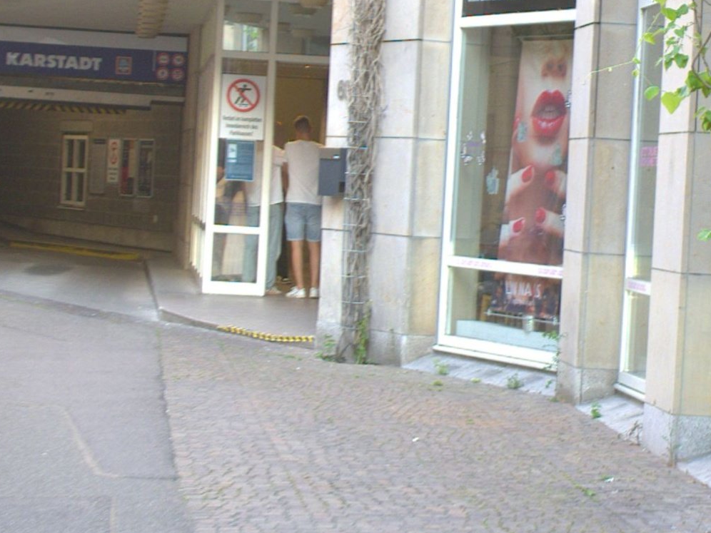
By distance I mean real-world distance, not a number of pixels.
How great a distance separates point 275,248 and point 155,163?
38.7ft

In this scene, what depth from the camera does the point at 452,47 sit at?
18609mm

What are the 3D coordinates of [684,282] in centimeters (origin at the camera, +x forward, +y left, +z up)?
(1318, -177, -8)

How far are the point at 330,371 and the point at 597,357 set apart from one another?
8.29 ft

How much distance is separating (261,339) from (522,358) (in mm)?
3364

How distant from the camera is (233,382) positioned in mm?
16416

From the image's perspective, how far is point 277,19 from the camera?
25.3 meters

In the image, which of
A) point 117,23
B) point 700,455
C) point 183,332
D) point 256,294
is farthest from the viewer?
point 117,23

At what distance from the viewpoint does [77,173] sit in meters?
40.1

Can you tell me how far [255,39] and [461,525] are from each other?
15419 millimetres

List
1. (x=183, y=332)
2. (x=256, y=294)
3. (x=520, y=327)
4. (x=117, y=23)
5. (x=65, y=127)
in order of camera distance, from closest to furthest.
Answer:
(x=520, y=327)
(x=183, y=332)
(x=256, y=294)
(x=117, y=23)
(x=65, y=127)

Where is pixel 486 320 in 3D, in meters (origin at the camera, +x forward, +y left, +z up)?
(18.59, -1.00, -0.40)

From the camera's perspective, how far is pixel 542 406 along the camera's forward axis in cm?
1557

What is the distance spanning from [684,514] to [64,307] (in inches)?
517

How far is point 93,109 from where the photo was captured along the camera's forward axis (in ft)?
129

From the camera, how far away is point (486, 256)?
18.3 metres

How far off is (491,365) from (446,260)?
1102 millimetres

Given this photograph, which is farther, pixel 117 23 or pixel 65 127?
pixel 65 127

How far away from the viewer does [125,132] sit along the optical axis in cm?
3818

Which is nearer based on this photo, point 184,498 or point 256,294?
point 184,498

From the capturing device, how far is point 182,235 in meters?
36.1

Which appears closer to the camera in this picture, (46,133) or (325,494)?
(325,494)

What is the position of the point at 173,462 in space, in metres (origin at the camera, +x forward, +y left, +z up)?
(12.11, 0.90, -0.96)
